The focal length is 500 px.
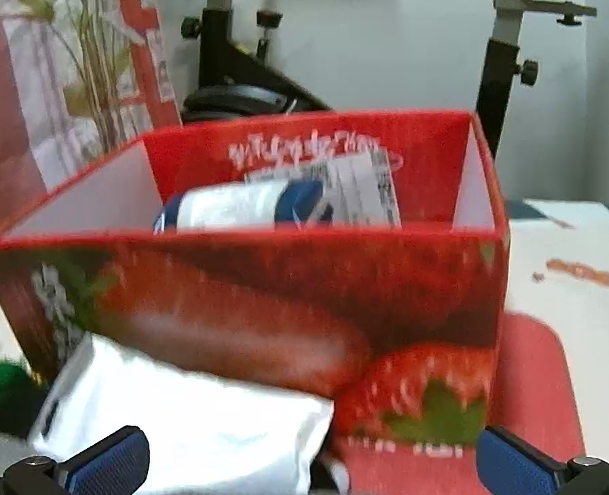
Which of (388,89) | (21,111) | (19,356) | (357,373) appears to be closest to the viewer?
(357,373)

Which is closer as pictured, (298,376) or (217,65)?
(298,376)

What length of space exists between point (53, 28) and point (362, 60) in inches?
30.89

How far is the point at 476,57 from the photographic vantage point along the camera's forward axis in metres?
1.140

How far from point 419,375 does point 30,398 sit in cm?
22.7

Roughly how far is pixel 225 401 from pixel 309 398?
1.61 inches

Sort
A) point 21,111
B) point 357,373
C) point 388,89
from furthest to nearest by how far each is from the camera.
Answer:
1. point 388,89
2. point 21,111
3. point 357,373

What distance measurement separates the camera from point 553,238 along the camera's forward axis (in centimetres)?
44.3

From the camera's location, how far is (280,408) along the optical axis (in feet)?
0.765

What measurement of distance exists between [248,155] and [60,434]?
0.285m

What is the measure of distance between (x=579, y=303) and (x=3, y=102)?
2.296 feet

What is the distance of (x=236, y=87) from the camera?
41.35 inches

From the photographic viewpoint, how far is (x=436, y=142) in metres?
0.397

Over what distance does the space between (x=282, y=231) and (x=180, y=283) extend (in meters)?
0.062

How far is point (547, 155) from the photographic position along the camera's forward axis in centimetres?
120.9

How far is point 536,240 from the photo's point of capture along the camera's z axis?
1.452 ft

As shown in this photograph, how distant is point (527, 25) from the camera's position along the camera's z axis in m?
1.079

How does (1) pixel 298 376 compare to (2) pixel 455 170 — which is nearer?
(1) pixel 298 376

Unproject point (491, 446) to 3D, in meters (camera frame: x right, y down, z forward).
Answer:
(0.046, 0.048, 0.111)

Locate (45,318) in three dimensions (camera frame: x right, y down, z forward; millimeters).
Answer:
(-161, 40, 284)

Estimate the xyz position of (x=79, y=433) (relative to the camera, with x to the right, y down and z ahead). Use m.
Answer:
(-0.121, 0.096, 0.238)

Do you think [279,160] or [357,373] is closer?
[357,373]

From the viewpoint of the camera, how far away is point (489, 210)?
0.234 m
